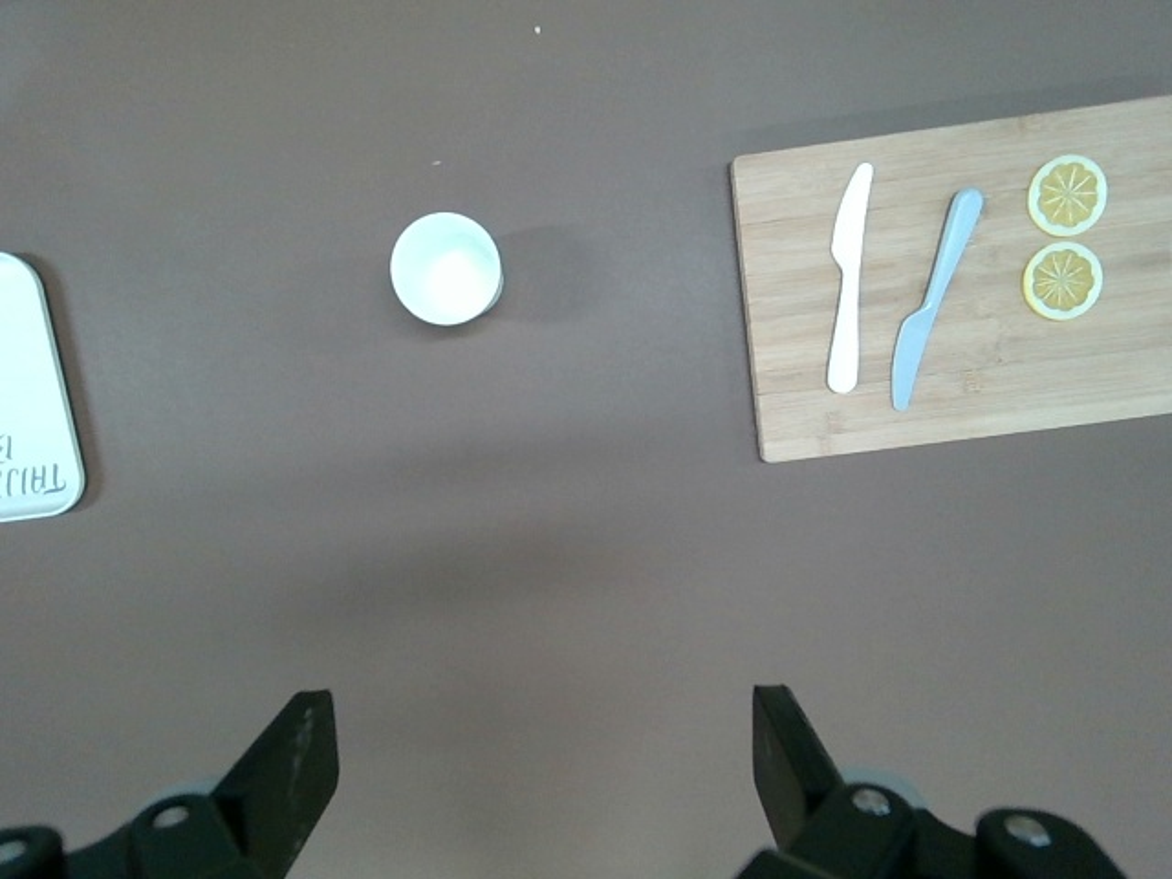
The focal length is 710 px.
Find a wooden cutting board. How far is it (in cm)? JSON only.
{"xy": [962, 304], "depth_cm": 54.7}
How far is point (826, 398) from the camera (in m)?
0.56
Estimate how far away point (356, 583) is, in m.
0.60
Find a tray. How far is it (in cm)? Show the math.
Pixel: (35, 392)
Edge pixels: (43, 282), (43, 517)
Size in pixels = 517 - 282 = 235 px
Real size: about 19.7 cm
Distance from the camera = focal length * real size / size in pixels = 710 * 19.7 / 235 = 59.5 cm
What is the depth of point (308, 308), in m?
0.58
